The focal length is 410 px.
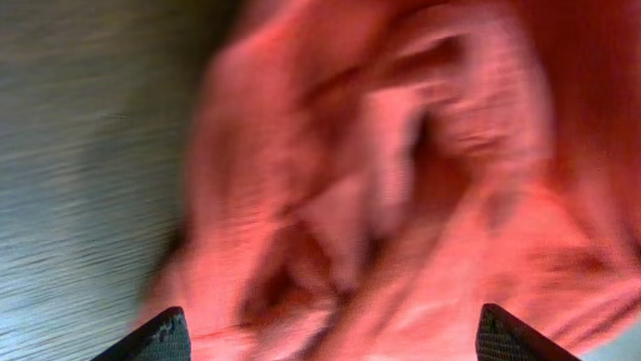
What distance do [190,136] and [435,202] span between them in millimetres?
84

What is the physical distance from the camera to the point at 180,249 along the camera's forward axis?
12.5 cm

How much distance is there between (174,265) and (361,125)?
72mm

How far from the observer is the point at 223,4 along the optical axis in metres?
0.098

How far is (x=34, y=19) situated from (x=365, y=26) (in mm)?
77

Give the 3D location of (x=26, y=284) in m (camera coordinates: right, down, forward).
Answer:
(-0.080, 0.028, 0.113)

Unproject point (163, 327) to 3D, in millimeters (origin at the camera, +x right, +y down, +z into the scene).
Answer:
(-32, 30, 84)

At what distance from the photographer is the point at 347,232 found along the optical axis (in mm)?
139

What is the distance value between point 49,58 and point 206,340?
0.327 feet

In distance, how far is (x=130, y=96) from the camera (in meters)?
0.100

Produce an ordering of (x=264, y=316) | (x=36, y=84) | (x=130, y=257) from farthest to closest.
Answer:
(x=264, y=316) > (x=130, y=257) > (x=36, y=84)

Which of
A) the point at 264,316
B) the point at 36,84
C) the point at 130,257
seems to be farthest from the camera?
the point at 264,316

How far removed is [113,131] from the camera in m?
0.102

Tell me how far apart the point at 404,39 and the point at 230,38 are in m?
0.048

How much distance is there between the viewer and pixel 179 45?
3.87 inches

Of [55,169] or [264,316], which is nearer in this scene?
[55,169]

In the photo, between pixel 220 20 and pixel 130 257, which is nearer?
pixel 220 20

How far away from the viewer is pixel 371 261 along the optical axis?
145 millimetres

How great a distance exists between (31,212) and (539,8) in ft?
0.538

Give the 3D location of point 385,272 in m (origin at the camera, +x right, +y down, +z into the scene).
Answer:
(0.024, 0.034, 0.146)

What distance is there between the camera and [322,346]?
6.20 inches

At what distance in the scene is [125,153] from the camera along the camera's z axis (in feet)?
0.346
